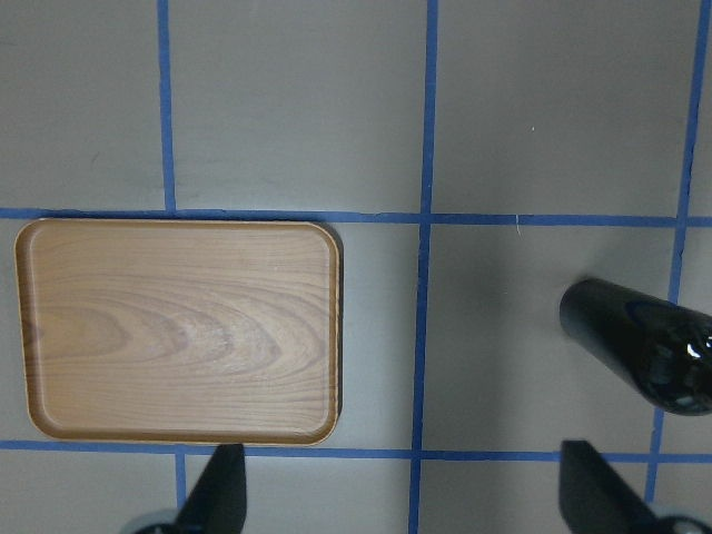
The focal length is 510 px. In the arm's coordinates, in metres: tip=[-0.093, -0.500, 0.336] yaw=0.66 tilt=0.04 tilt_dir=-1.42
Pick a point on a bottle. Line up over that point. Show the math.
Bottle: pixel (653, 342)
Going straight down, the gripper lands at: (379, 278)
Error right in the image ≈ 0.185 m
Error up in the image ≈ -0.021 m
Image right, in the arm's axes = (cos(yaw), sin(yaw)) = (cos(0.66), sin(0.66)) = (0.790, 0.613)
Image up, in the arm's axes = (-sin(yaw), cos(yaw)) = (-0.613, 0.790)
Move = error right × image right + error up × image up = 0.185 × (0.790, 0.613) + (-0.021) × (-0.613, 0.790) = (0.159, 0.097) m
Target = tip + move = (-0.093, -0.500) + (0.159, 0.097) = (0.066, -0.403) m
Length of the move = √(0.159² + 0.097²) = 0.186 m
Lined up before the move (within 0.02 m)? 0.186 ≥ 0.02, so no
